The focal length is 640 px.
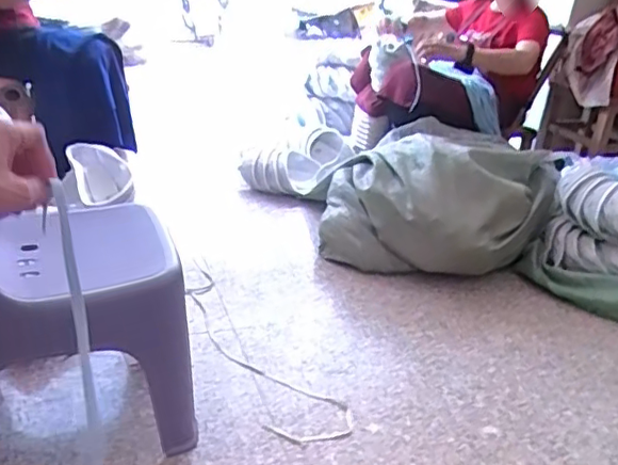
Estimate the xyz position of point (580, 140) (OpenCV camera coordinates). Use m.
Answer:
(1.137, -0.386, 2.669)

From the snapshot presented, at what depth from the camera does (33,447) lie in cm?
105.0

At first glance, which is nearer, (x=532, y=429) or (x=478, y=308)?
(x=532, y=429)

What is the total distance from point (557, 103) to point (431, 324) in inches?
56.06

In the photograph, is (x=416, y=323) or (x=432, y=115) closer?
(x=416, y=323)

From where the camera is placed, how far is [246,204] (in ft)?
6.899

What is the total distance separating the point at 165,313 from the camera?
1130 millimetres

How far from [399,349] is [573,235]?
2.317 feet

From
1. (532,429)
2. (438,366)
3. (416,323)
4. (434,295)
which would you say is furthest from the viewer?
(434,295)

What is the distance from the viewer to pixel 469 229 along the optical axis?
165.3 centimetres

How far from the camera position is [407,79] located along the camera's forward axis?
224.8cm

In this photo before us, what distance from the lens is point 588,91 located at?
235.7cm

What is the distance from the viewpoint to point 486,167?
1.785 metres

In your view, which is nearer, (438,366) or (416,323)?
(438,366)

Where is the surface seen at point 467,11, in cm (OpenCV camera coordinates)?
(63.4, -88.6, 255.0)

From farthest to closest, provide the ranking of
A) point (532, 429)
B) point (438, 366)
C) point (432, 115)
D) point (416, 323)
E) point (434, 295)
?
point (432, 115), point (434, 295), point (416, 323), point (438, 366), point (532, 429)

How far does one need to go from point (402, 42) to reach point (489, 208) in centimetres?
88.5

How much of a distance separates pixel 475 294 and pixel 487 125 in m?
0.781

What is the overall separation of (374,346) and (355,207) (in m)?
0.458

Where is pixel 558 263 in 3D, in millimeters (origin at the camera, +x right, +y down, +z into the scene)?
(700, 88, 1784)

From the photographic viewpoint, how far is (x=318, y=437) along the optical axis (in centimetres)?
116.1

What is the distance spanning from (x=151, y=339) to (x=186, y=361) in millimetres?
85

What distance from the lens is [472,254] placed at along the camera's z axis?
1.668 metres
